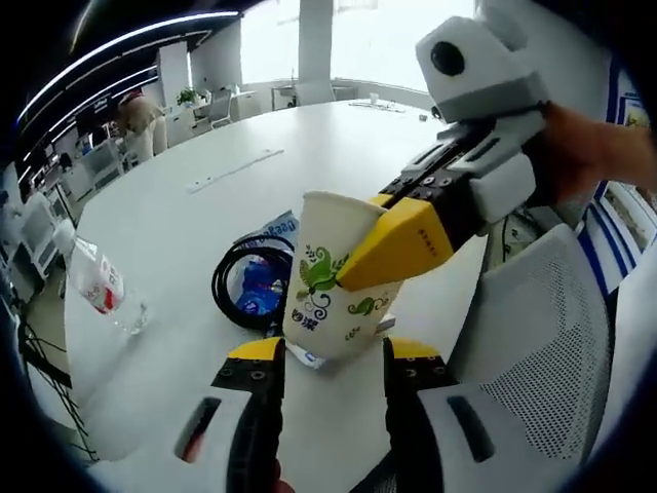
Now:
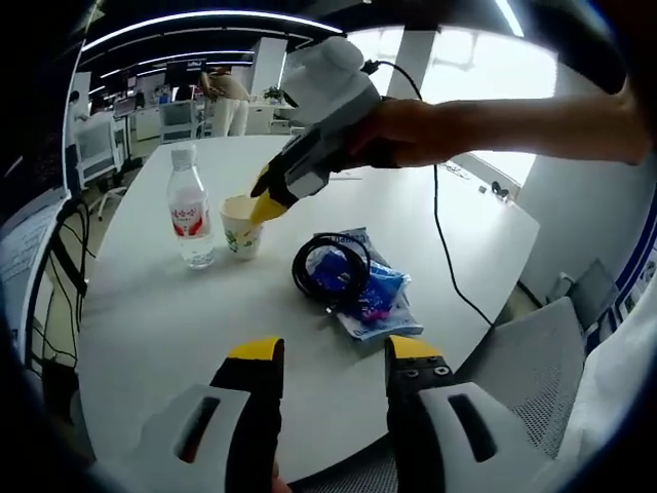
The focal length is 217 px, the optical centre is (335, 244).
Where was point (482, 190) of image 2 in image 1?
[423, 118]
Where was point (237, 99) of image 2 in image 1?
[150, 118]
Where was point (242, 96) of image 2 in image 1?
[156, 112]
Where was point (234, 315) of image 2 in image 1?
[183, 375]
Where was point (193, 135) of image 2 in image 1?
[121, 171]
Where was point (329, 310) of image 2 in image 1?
hidden
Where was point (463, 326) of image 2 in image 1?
[445, 289]
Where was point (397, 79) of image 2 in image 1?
[306, 38]
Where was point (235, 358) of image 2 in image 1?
on the gripper
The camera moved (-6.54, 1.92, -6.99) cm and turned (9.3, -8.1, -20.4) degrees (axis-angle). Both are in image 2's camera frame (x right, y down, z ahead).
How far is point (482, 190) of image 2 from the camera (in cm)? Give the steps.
In image 1: (423, 118)
Lens distortion: too large to triangulate
Estimated depth ~ 118.4 cm
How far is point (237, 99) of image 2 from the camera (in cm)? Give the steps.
In image 1: (150, 118)
Lens distortion: too large to triangulate
Estimated depth ~ 174.2 cm
